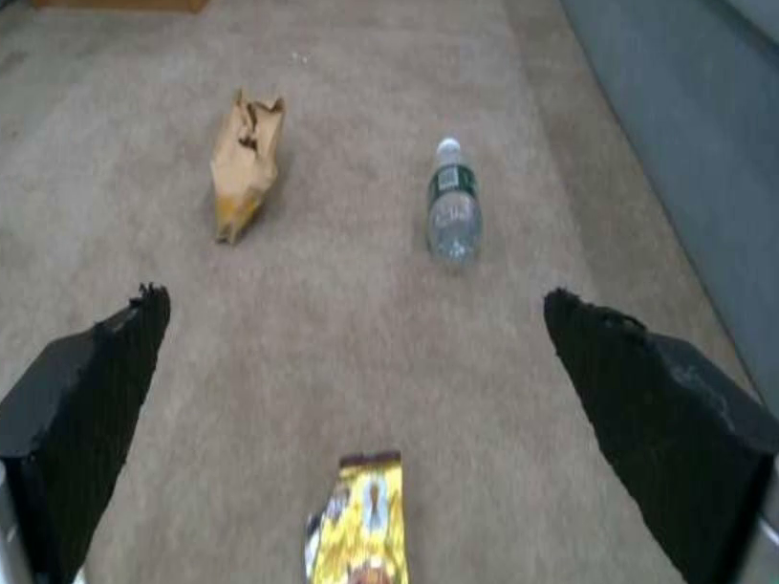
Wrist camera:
Q1. Which of the yellow-brown snack wrapper and the tan paper bag is the camera farther from?
A. the yellow-brown snack wrapper
B. the tan paper bag
A1. B

Q2. how wide is the tan paper bag, more than 0.1 meters?
A. No
B. Yes
A2. A

Q3. Could you tell me how far apart the yellow-brown snack wrapper and the tan paper bag really are?
A. 1.666 meters
B. 0.365 meters
C. 3.562 meters
D. 0.779 meters
A3. B

